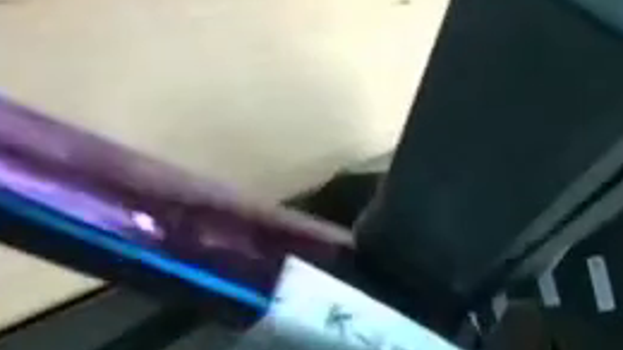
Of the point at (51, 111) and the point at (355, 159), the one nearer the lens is the point at (51, 111).
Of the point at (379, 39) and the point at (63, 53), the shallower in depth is the point at (63, 53).
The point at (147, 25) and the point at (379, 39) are 94 millimetres apart.
